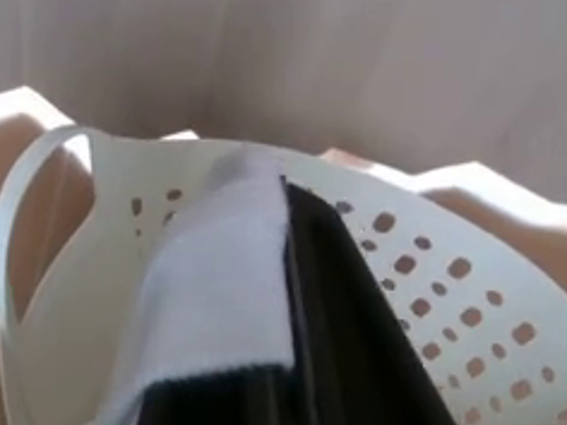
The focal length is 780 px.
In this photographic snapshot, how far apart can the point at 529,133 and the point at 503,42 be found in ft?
0.48

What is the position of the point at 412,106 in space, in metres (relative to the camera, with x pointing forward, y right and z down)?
(0.885, 0.139, -0.116)

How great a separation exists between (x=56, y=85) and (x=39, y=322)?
1.526 feet

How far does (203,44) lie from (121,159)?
31.0cm

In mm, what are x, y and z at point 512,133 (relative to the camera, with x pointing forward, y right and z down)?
(913, 256, -89)

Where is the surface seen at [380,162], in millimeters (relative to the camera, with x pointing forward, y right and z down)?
(970, 116, -61)

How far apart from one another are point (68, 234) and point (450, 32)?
46.8 centimetres

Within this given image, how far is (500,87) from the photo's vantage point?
856 millimetres

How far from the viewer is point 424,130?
0.92 meters

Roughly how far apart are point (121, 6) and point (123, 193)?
0.920 ft

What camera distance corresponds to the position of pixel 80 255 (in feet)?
1.81

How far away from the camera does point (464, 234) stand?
634 mm

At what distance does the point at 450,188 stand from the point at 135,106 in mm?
406

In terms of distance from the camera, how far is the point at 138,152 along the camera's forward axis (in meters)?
0.57

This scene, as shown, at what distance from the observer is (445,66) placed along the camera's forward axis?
0.83 meters

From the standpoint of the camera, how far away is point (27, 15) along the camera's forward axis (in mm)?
835

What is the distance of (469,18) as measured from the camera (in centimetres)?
77.9

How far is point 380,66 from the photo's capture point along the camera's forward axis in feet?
2.75
